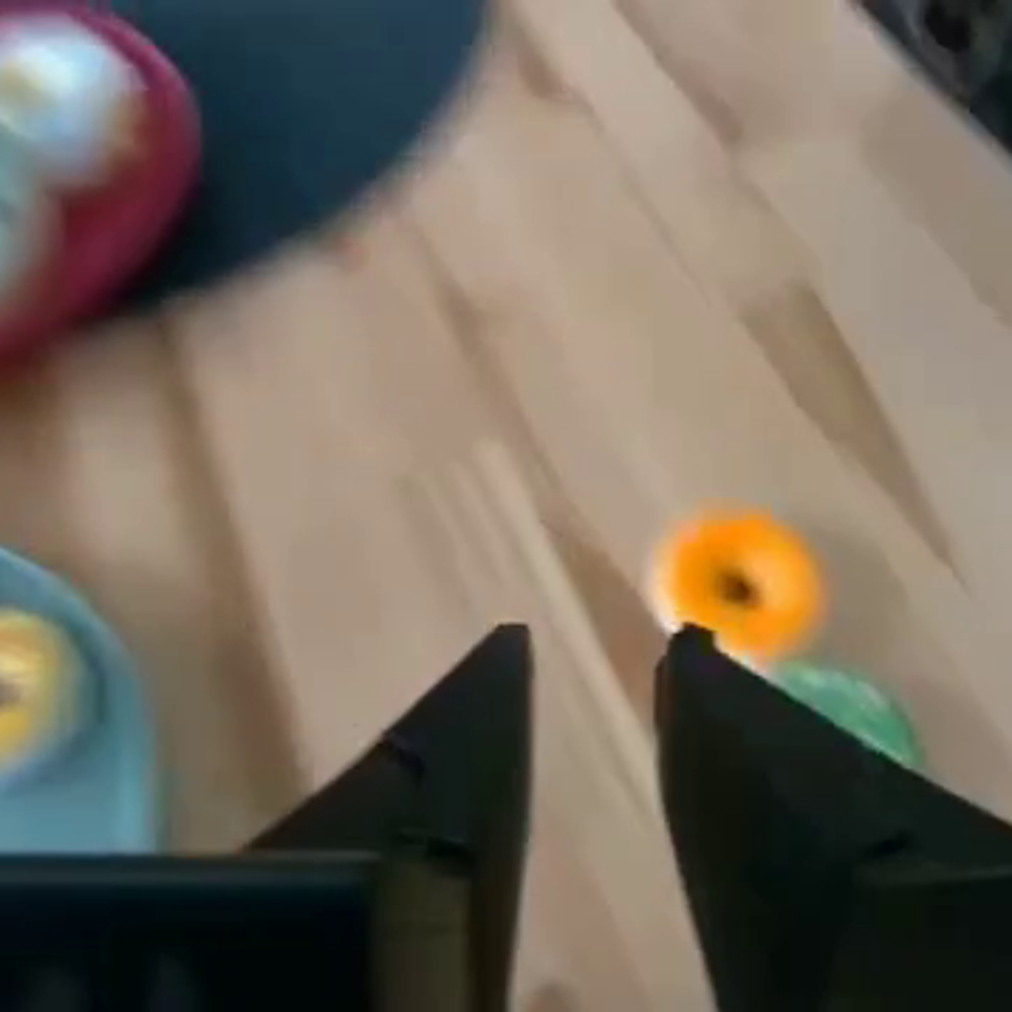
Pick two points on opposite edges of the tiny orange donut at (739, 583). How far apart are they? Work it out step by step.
Actual span ≈ 4.7 cm
Edges: (663, 547), (821, 617)
Apparent span = √((821 - 663)² + (617 - 547)²) = 173 px
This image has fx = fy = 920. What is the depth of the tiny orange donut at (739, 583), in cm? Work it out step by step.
Distance = focal length × actual span / apparent span = 920 × 4.7 / 173 = 25.0 cm
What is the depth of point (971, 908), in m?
0.045
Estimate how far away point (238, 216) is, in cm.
35.7
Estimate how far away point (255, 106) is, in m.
0.390
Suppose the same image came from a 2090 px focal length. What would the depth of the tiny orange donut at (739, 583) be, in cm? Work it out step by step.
Distance = focal length × actual span / apparent span = 2090 × 4.7 / 173 = 56.8 cm
